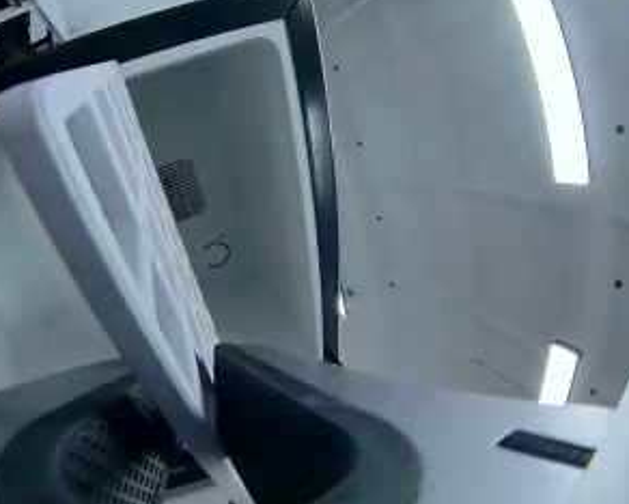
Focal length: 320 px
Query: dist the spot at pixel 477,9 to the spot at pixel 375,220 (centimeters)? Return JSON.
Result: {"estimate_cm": 251.3}
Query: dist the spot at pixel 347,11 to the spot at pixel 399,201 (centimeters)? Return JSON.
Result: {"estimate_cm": 201.5}
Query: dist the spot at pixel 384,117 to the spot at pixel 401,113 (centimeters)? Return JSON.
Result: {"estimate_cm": 23.5}
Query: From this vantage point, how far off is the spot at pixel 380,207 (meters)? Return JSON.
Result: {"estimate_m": 3.939}
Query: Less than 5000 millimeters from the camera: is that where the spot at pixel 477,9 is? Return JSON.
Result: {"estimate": true}
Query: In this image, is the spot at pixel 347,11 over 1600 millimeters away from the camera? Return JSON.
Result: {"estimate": true}
